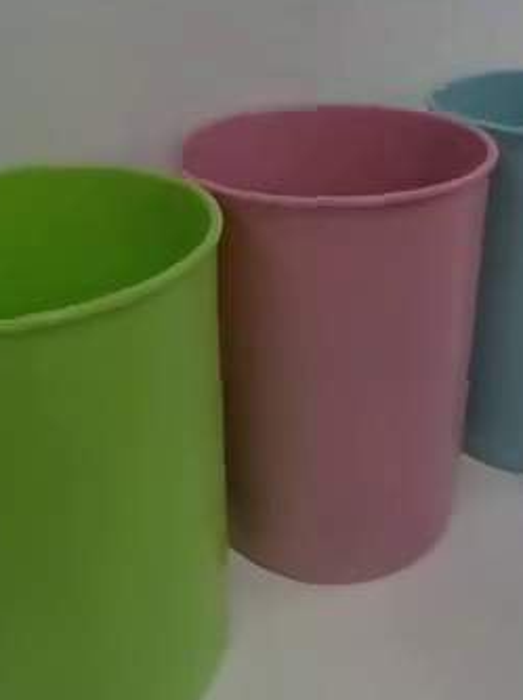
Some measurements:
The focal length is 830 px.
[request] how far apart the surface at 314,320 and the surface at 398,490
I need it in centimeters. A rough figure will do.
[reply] 11cm
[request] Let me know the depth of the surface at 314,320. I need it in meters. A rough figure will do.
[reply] 0.37m
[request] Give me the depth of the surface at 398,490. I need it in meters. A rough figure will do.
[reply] 0.43m
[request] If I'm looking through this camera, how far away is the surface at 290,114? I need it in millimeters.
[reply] 469mm
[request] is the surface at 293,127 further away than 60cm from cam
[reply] No
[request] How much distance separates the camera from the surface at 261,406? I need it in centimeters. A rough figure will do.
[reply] 41cm
